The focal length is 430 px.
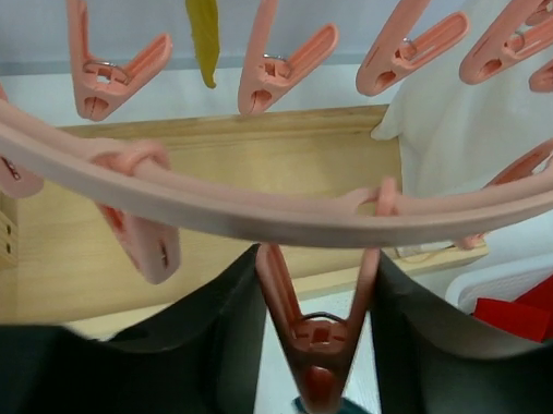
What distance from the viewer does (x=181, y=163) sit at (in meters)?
0.553

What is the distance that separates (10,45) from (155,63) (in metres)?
0.505

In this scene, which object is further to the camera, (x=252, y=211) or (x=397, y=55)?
(x=397, y=55)

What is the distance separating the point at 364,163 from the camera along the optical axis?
598mm

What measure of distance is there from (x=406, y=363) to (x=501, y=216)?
0.042m

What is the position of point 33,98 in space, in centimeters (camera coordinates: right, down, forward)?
(-31.1, -14.0, 56.7)

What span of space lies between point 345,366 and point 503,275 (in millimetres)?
398

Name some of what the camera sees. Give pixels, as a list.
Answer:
- mustard-yellow sock [204, 14]

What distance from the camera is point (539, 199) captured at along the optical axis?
0.095 meters

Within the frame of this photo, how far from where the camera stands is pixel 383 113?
23.07 inches

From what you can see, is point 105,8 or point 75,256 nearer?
point 75,256

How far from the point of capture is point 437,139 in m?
0.502

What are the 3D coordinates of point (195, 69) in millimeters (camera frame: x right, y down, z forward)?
(-117, -202, 630)

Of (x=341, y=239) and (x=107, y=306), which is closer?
(x=341, y=239)

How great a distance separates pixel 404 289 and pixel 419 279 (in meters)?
0.477

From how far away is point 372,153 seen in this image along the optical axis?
0.607 m

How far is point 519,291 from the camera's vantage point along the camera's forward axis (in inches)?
19.56

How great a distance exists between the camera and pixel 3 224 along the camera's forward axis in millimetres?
454
